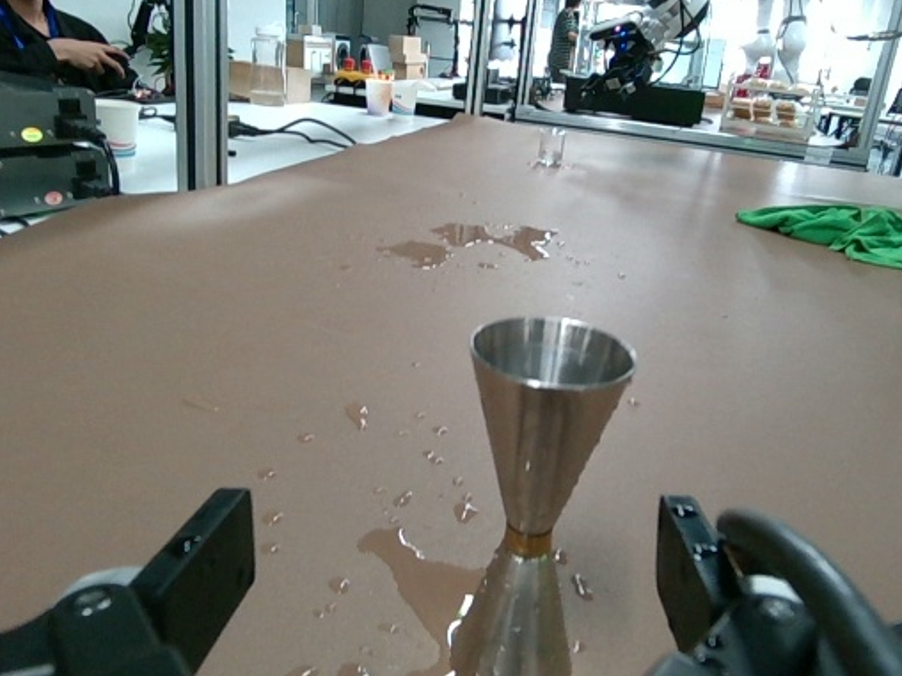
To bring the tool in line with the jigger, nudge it right.
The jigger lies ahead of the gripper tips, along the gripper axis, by 0.015 meters.
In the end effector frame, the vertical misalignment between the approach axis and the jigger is 0.024 meters up.
